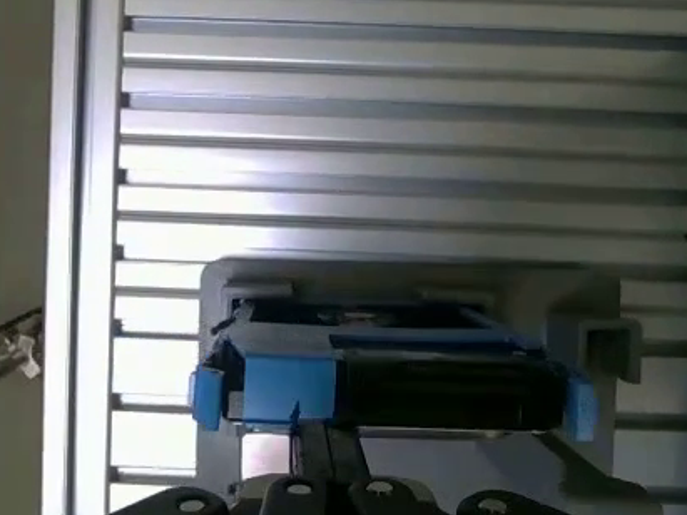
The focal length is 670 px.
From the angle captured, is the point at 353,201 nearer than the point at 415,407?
No

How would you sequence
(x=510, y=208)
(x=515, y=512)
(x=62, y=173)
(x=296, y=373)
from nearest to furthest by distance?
(x=515, y=512), (x=296, y=373), (x=62, y=173), (x=510, y=208)

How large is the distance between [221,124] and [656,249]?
9.24 inches

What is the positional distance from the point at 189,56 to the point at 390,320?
6.77 inches

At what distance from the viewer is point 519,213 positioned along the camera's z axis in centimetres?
35.3

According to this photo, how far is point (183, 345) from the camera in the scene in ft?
1.118

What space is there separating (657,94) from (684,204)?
5.9 cm

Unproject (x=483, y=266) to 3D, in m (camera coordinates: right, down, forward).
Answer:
(0.071, 0.005, 0.351)

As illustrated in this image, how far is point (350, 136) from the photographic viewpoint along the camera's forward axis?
1.128ft

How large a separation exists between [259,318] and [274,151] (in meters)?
0.102

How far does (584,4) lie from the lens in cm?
35.0

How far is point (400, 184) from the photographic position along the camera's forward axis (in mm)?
347

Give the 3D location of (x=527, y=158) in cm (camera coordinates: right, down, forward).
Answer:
(9.4, -5.1, 35.2)

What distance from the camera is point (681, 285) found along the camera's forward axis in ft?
1.192

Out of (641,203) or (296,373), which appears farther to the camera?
(641,203)

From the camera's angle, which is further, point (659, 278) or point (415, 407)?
point (659, 278)

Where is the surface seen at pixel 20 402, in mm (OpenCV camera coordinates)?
(-574, 259, 1127)

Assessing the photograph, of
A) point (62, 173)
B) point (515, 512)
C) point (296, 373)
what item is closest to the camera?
point (515, 512)

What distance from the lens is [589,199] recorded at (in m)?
0.356

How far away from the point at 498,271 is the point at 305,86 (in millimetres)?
138

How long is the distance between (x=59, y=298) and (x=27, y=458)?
3.158ft

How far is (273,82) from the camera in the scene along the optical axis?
13.38 inches

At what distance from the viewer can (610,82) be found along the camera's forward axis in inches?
13.91
